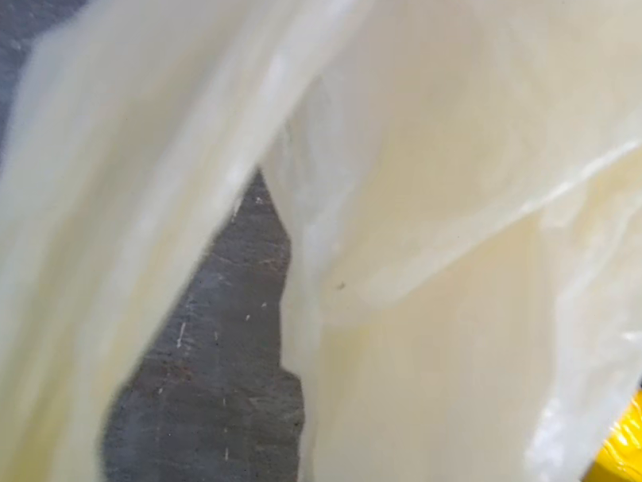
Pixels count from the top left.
(1) Between the surface at 211,425 and the surface at 288,406, what's the distance? Answer in cm. No need to be exact.
Solution: 2 centimetres
(2) Give the depth of the surface at 288,406 relative to the camera. Answer in cm. No need to be exact.
Solution: 13 centimetres
(3) If I'm looking through this camera, how far away is the surface at 179,474? Answer in cm. No need to be exact.
Solution: 12 centimetres
